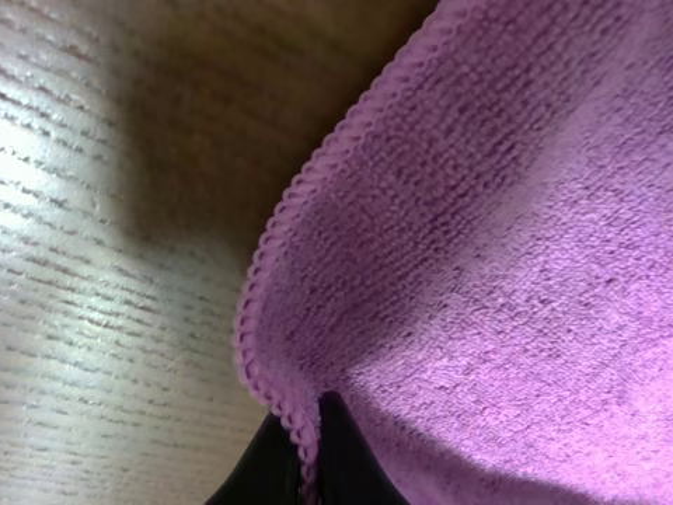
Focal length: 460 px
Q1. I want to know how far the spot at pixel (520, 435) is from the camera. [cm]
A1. 14.4 centimeters or so.

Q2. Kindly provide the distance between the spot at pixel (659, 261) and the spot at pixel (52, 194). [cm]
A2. My estimate is 13.9 centimeters.

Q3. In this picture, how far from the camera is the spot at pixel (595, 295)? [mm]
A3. Roughly 122 millimeters.

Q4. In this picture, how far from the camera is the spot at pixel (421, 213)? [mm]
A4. 95 millimeters, roughly.

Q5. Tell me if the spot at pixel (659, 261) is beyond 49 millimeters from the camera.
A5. Yes

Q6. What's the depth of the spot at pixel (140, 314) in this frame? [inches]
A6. Depth: 3.4 inches.

